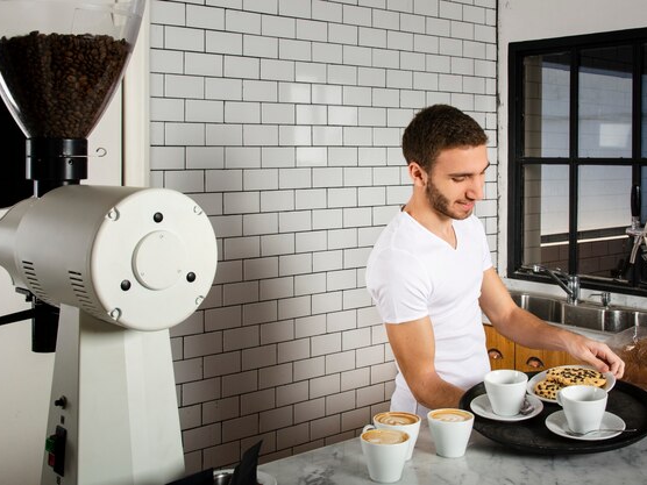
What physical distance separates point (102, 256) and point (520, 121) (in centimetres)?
335

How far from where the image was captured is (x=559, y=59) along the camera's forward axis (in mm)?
4132

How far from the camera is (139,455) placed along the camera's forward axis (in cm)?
153

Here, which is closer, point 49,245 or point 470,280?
point 49,245

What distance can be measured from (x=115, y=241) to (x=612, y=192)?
333 centimetres

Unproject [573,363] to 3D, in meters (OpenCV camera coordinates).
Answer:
(1.11, 0.54, 3.57)

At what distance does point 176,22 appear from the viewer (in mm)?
3071

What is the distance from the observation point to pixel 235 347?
3.32 meters

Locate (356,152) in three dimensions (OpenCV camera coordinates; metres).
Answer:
(0.15, -0.42, 3.72)

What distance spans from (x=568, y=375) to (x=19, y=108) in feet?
4.99

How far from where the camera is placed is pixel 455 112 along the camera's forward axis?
8.38 ft

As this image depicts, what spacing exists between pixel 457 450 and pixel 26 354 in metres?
1.61

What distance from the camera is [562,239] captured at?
4312 millimetres

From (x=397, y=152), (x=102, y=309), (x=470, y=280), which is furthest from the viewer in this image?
(x=397, y=152)

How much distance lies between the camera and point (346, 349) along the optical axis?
374 centimetres

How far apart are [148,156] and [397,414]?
1.56m

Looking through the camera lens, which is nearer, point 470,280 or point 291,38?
point 470,280

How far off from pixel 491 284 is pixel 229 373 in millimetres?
1152

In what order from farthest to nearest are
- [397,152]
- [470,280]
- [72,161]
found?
[397,152], [470,280], [72,161]

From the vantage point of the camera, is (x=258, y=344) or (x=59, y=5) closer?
(x=59, y=5)

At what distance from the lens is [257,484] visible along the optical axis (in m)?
1.58

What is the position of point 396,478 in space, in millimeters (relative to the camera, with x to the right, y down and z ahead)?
(159, 516, 1747)

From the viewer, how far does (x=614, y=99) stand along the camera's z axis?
3.93 metres
